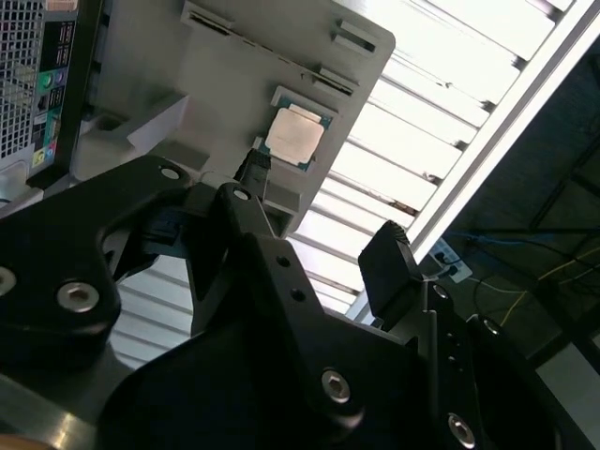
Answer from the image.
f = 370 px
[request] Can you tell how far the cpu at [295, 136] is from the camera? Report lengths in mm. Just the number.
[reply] 323
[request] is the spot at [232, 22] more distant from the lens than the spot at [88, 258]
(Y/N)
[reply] Y.
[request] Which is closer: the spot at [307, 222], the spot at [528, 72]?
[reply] spot at [528, 72]
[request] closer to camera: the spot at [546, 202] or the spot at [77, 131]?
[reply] spot at [77, 131]
